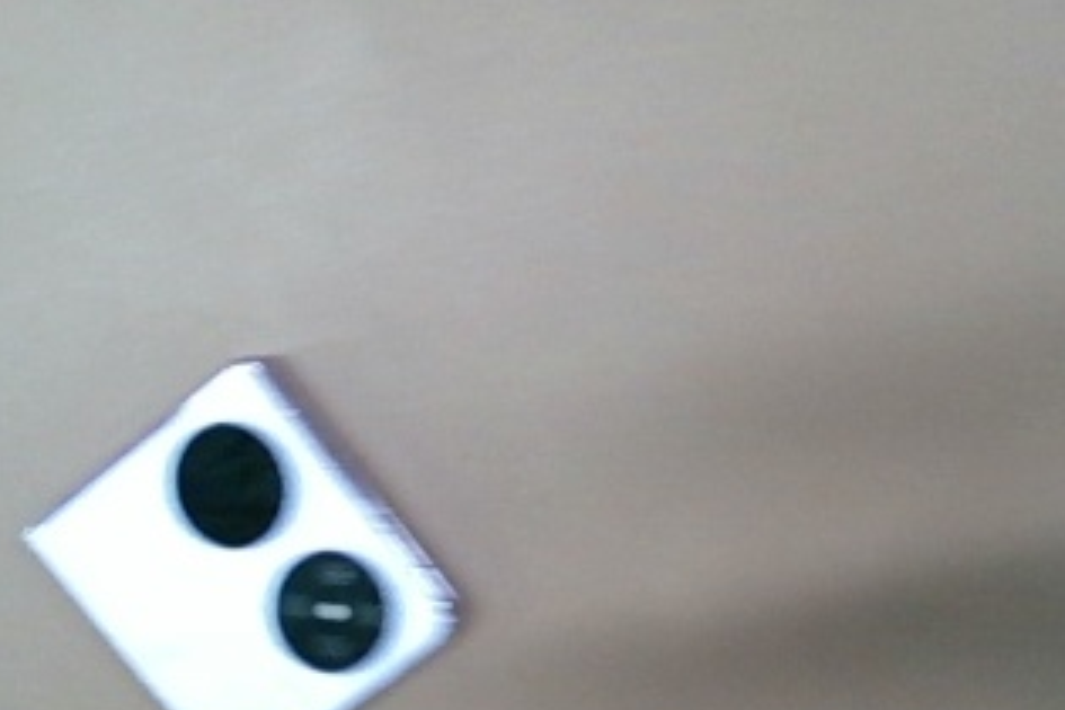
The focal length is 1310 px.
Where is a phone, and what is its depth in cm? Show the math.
Position in the image: (231, 556)
Edges: (139, 441), (356, 709)
Size in pixels = √((356 - 139)² + (709 - 441)²) = 345 px
Physical size ≈ 8.9 cm
Depth = focal length × physical size / size in pixels = 1310 × 8.9 / 345 = 33.8 cm
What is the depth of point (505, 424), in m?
0.331
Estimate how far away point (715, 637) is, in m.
0.337
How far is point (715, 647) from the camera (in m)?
0.338
